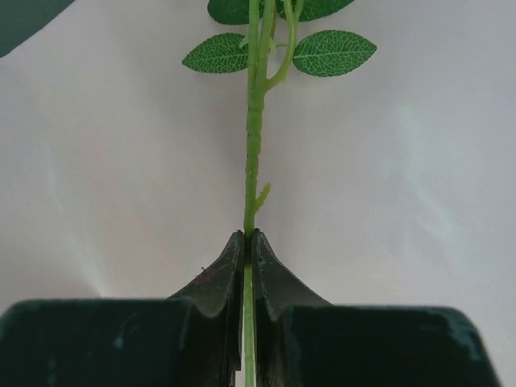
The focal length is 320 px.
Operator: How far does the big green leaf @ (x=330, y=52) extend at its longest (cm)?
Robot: ~4 centimeters
